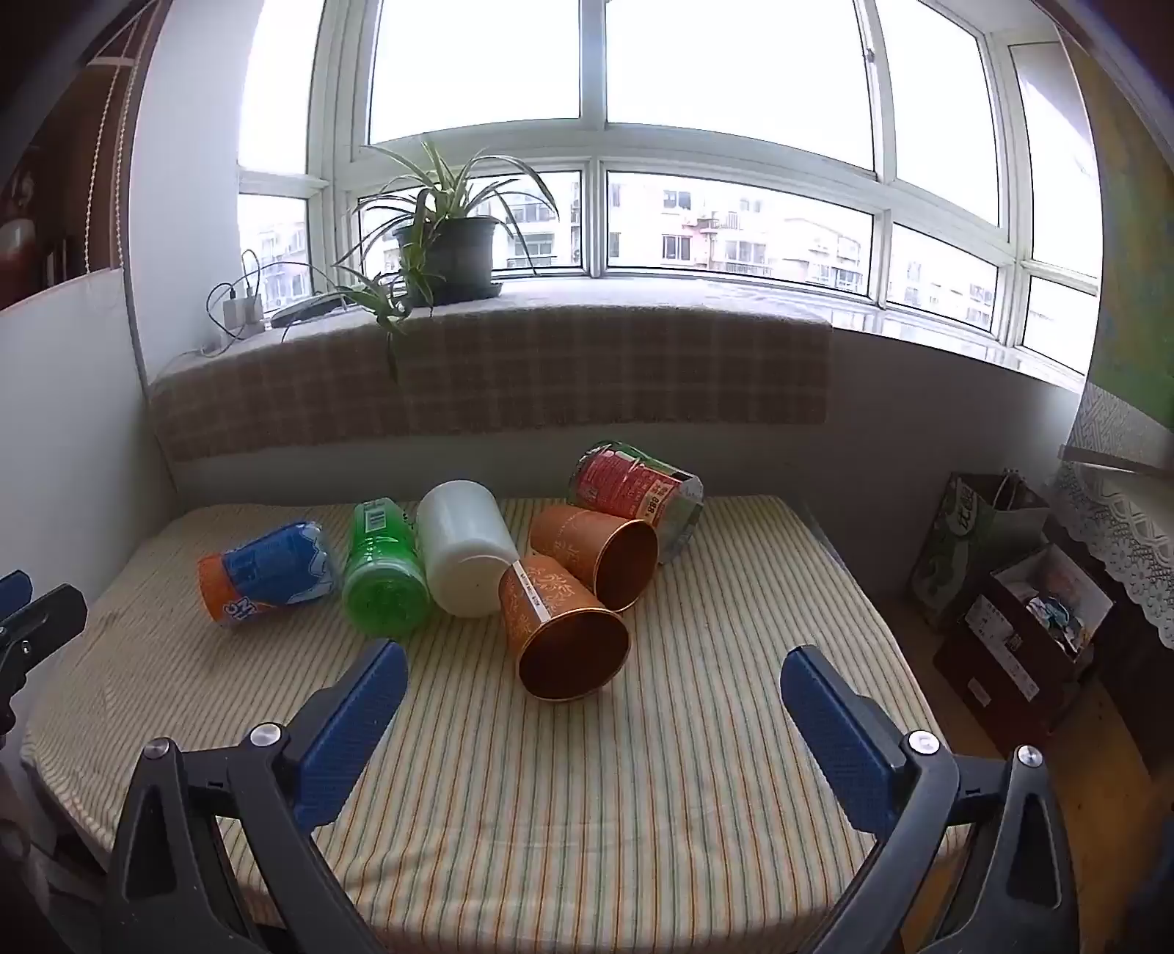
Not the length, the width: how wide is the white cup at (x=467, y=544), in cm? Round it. about 7 centimeters
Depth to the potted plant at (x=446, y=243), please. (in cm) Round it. about 49 centimeters
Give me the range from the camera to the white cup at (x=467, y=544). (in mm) about 300 millimeters
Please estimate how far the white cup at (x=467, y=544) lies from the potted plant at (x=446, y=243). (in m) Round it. about 0.43 meters
